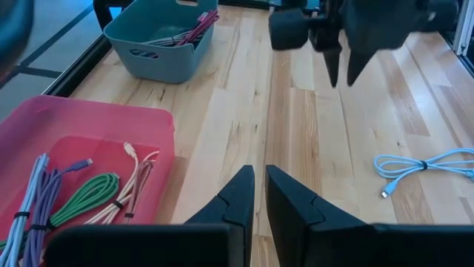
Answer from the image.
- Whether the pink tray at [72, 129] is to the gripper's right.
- No.
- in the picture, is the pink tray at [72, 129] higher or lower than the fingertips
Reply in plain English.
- In the picture, the pink tray at [72, 129] appears higher than the fingertips.
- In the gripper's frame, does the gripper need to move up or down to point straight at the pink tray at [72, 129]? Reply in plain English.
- In gripper coordinates, the vertical direction toward the pink tray at [72, 129] is down.
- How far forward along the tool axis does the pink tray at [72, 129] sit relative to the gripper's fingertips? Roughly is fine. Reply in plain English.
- The axial distance from the jaws to the pink tray at [72, 129] is 21 cm.
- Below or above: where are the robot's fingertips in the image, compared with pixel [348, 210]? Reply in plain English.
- In the image, the robot's fingertips are above pixel [348, 210].
